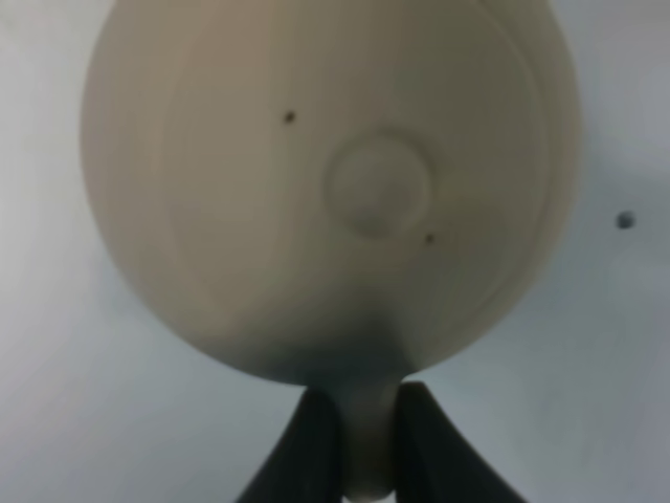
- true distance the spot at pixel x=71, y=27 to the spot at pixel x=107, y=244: 2 in
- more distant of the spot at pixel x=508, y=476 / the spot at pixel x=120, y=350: The spot at pixel x=508, y=476
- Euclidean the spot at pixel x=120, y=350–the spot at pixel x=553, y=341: 6 in
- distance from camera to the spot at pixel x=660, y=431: 9 in
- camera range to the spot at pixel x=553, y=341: 9 in
